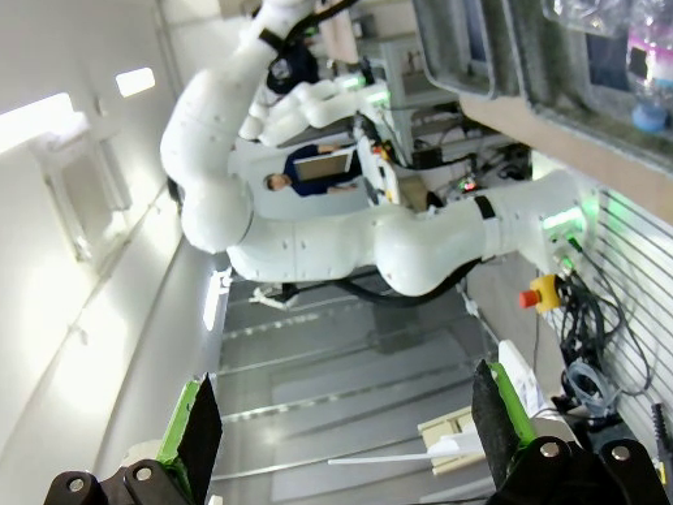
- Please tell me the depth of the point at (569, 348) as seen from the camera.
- Depth: 89.1 cm.
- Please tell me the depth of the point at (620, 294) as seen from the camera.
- Depth: 72.1 cm.
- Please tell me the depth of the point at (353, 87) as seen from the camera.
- Depth: 232.0 cm.
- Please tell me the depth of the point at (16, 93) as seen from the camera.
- Depth: 207.1 cm.
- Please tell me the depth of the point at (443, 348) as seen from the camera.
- Depth: 411.6 cm.
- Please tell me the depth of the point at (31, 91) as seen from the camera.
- Depth: 222.3 cm.
